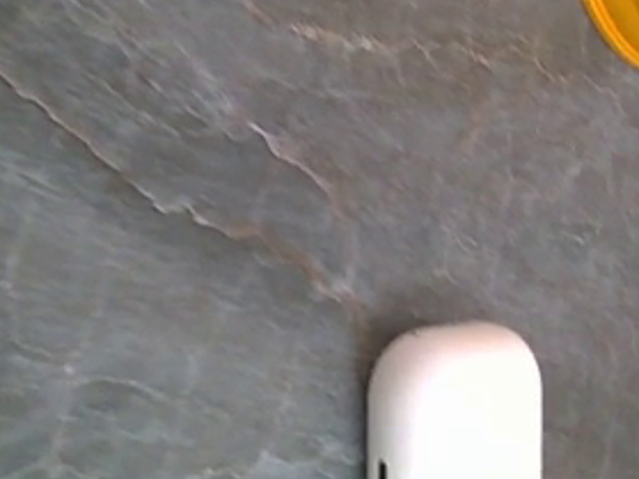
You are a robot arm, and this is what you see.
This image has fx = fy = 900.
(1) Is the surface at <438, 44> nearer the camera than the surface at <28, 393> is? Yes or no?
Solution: No.
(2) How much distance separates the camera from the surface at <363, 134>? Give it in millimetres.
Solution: 195
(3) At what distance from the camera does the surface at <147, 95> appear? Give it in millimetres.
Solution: 161
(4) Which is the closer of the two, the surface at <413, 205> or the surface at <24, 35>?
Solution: surface at <24, 35>
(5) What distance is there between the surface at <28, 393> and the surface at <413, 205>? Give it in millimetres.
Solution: 95
